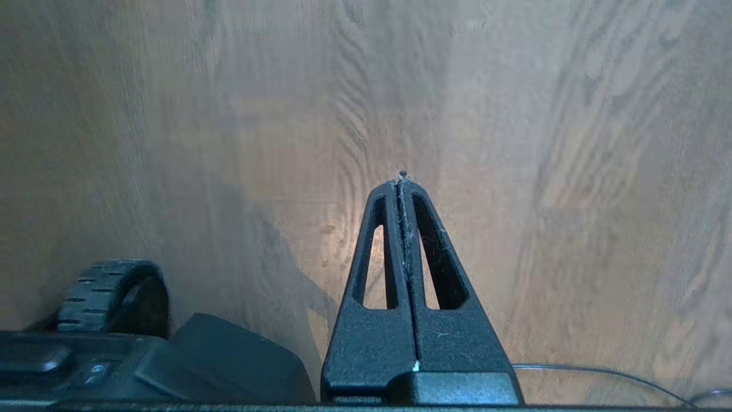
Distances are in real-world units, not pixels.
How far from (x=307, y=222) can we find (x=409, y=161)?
0.513 feet

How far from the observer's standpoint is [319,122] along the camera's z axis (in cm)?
43.4

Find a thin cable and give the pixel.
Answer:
(601, 370)

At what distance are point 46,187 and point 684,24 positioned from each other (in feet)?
2.53

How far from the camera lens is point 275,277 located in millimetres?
526

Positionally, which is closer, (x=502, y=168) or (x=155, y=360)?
(x=155, y=360)

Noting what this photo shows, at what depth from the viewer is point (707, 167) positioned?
0.43m

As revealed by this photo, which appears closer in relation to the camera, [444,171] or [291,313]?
[444,171]

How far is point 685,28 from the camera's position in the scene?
14.77 inches

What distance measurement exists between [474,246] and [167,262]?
1.407 feet

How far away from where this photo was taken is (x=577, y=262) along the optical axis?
0.48 m

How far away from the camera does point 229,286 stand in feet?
1.76

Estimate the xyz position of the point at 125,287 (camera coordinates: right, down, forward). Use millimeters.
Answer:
(-297, 98, 445)

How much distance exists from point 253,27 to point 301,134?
0.12 m

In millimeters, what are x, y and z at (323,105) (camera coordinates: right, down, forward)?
(-52, -118, 425)

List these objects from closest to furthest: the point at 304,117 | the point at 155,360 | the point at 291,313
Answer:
the point at 155,360
the point at 304,117
the point at 291,313

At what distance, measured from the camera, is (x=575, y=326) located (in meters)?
0.53

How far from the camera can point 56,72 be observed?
1.380 ft
